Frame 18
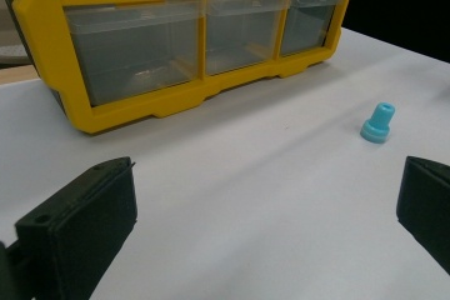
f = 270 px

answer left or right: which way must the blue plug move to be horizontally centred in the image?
left
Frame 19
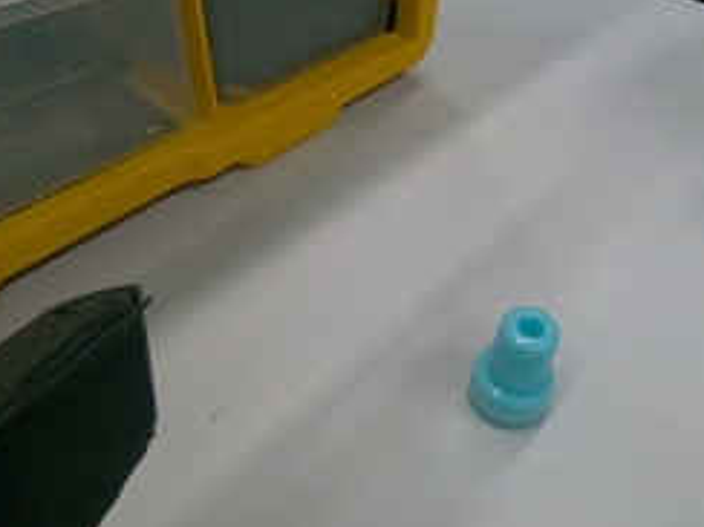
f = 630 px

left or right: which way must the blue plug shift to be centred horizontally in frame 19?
left
